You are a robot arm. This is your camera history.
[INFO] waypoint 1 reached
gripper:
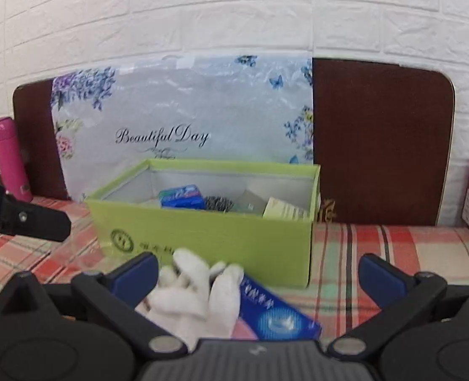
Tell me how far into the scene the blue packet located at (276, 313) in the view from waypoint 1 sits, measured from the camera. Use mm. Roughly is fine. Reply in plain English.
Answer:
The depth of the blue packet located at (276, 313) in the view from waypoint 1 is 280 millimeters.
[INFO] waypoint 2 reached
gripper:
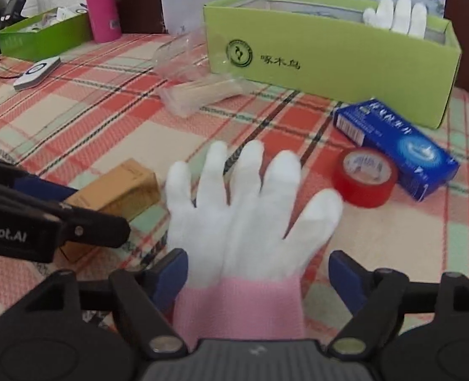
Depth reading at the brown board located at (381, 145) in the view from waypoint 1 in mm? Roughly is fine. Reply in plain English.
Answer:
Relative to the camera, the brown board located at (381, 145) in the view from waypoint 1 sits at a depth of 408 millimeters.
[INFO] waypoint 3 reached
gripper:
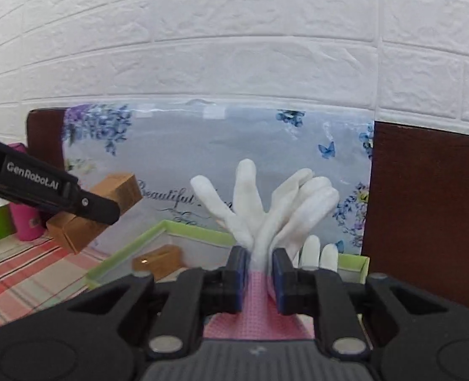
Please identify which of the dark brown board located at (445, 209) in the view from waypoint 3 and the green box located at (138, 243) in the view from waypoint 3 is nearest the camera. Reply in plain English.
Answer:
Of the two, the dark brown board located at (445, 209) in the view from waypoint 3 and the green box located at (138, 243) in the view from waypoint 3, the one nearest the camera is the dark brown board.
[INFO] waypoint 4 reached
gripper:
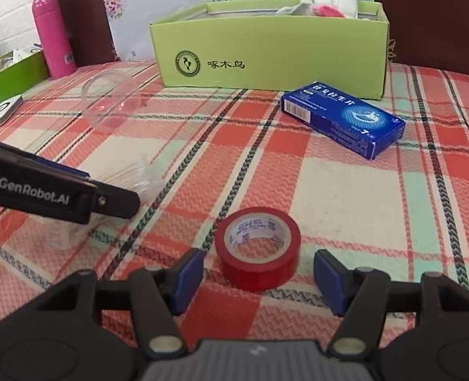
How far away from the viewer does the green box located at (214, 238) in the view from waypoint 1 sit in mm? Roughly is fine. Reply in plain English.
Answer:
The green box located at (214, 238) in the view from waypoint 1 has a depth from the camera of 330 millimeters.
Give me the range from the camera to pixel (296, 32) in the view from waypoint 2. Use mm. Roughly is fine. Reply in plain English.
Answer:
From the look of it, pixel (296, 32) in the view from waypoint 2 is 278 millimeters from the camera.
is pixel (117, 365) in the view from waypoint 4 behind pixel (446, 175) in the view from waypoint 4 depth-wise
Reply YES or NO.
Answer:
NO.
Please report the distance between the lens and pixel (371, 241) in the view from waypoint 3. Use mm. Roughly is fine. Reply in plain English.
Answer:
The picture puts pixel (371, 241) in the view from waypoint 3 at a depth of 338 millimeters.
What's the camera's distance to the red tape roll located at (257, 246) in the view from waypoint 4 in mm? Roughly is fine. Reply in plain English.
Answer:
The red tape roll located at (257, 246) in the view from waypoint 4 is at a depth of 182 millimeters.
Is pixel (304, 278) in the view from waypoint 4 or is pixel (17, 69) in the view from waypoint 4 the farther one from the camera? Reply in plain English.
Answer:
Out of pixel (304, 278) in the view from waypoint 4 and pixel (17, 69) in the view from waypoint 4, the one further from the camera is pixel (17, 69) in the view from waypoint 4.
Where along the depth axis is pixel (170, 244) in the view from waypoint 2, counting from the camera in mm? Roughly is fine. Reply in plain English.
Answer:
The distance between the lens and pixel (170, 244) in the view from waypoint 2 is 185 millimeters.
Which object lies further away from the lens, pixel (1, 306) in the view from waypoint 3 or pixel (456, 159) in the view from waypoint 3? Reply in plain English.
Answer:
Ranking pixel (1, 306) in the view from waypoint 3 and pixel (456, 159) in the view from waypoint 3 by depth, the farther comes out as pixel (1, 306) in the view from waypoint 3.
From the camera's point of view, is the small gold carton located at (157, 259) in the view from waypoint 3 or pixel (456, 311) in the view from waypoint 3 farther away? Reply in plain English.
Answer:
Between the small gold carton located at (157, 259) in the view from waypoint 3 and pixel (456, 311) in the view from waypoint 3, the one that lies farther from the camera is the small gold carton located at (157, 259) in the view from waypoint 3.
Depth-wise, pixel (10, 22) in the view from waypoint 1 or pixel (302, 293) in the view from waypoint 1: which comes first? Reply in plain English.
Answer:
Comparing pixel (10, 22) in the view from waypoint 1 with pixel (302, 293) in the view from waypoint 1, the nearer to the camera is pixel (302, 293) in the view from waypoint 1.
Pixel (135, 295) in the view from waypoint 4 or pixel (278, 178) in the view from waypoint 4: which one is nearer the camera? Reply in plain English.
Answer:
Comparing pixel (135, 295) in the view from waypoint 4 and pixel (278, 178) in the view from waypoint 4, the smaller distance from the camera belongs to pixel (135, 295) in the view from waypoint 4.
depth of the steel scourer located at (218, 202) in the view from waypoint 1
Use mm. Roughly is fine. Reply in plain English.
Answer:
The steel scourer located at (218, 202) in the view from waypoint 1 has a depth from the camera of 468 millimeters.
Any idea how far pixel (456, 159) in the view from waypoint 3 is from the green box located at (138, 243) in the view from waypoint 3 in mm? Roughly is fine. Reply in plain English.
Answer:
The real-world distance between pixel (456, 159) in the view from waypoint 3 and the green box located at (138, 243) in the view from waypoint 3 is approximately 392 millimeters.
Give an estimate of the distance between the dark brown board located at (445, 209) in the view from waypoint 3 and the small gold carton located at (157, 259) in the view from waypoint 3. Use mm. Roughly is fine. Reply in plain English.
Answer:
Measured in 3D, the distance from the dark brown board located at (445, 209) in the view from waypoint 3 to the small gold carton located at (157, 259) in the view from waypoint 3 is 360 millimeters.
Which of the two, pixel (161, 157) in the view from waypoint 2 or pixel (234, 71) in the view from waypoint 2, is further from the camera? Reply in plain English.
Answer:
As for pixel (161, 157) in the view from waypoint 2 and pixel (234, 71) in the view from waypoint 2, the farther away is pixel (234, 71) in the view from waypoint 2.
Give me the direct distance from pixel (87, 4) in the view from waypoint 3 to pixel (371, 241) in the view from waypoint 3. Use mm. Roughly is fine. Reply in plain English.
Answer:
A straight line from pixel (87, 4) in the view from waypoint 3 to pixel (371, 241) in the view from waypoint 3 would be 566 millimeters long.
